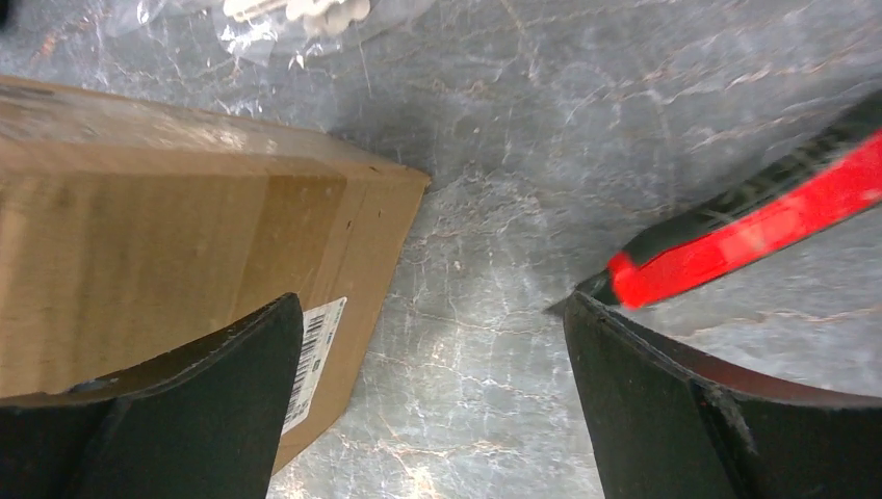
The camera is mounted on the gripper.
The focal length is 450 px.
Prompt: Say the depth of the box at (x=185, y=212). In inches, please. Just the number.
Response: 4.6

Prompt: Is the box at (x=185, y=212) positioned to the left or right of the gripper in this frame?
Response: left

